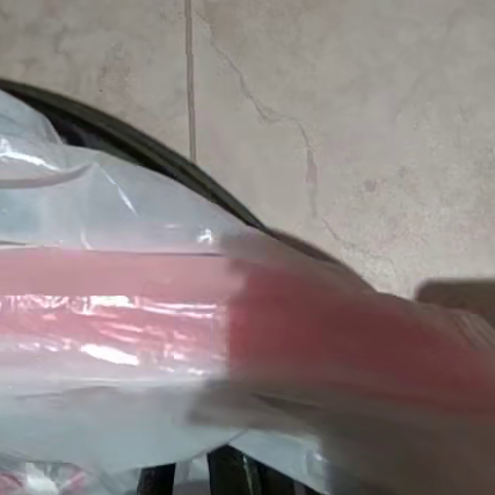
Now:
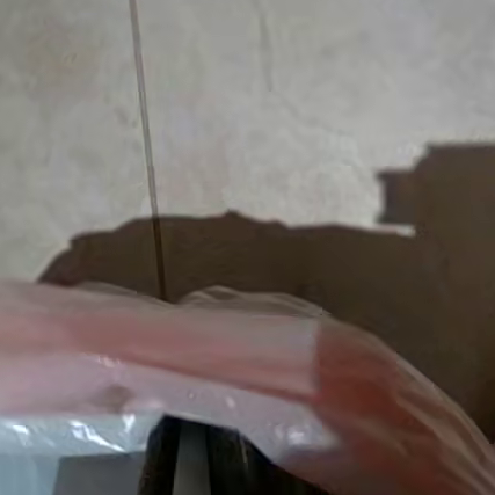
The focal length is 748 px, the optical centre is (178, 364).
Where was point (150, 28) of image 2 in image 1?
[207, 154]
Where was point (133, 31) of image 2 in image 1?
[192, 156]
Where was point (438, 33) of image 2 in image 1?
[472, 176]
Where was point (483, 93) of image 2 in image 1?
out of view
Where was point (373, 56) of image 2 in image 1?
[412, 192]
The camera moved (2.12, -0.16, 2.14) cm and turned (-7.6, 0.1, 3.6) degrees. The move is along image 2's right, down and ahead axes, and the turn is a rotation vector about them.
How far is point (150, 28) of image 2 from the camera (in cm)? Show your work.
Same point in image 1: (207, 154)
Lens distortion: small
With the camera's turn undone = (207, 154) rotated by (7.6, -0.1, -3.6) degrees = (190, 41)
Shift in x = 190 - 150 = 40 px
Pixels from centre = 190 - 178 = 12 px
Depth = (focal length × move right - pixels from centre × move ahead) / shift = (748 × 2.12 - 12 × 2.14) / 40 = (1585.76 - 25.68) / 40 = 1560.08 / 40 = 39.0 cm
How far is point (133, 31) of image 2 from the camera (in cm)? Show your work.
Same point in image 1: (192, 156)
Lens distortion: small
With the camera's turn undone = (192, 156) rotated by (7.6, -0.1, -3.6) degrees = (174, 44)
Shift in x = 174 - 133 = 41 px
Pixels from centre = 174 - 178 = -4 px
Depth = (focal length × move right - pixels from centre × move ahead) / shift = (748 × 2.12 - (-4) × 2.14) / 41 = (1585.76 - (-8.56)) / 41 = 1594.32 / 41 = 38.9 cm
